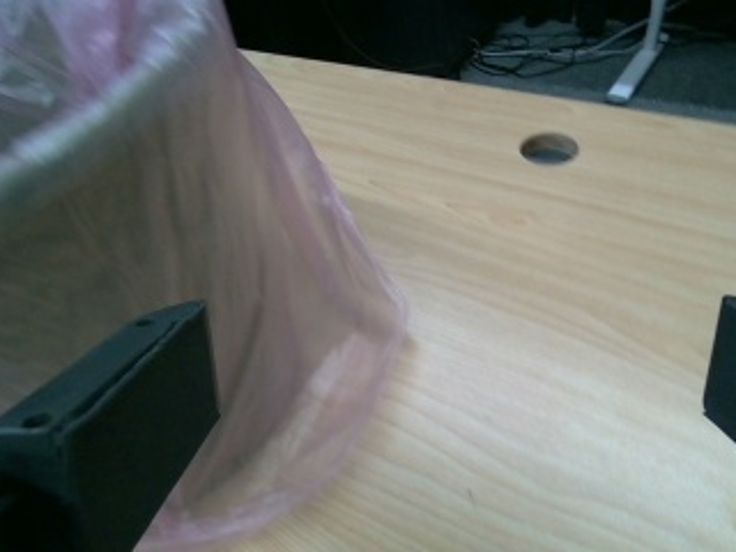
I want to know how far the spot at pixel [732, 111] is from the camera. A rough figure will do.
144 cm

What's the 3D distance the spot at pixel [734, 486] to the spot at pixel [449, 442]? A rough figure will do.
14 cm

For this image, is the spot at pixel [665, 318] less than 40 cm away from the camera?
yes

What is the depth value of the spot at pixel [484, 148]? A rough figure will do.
44 cm

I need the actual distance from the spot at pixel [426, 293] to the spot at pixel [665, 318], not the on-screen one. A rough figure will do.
15 cm

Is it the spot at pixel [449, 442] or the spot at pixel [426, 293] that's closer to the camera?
the spot at pixel [449, 442]

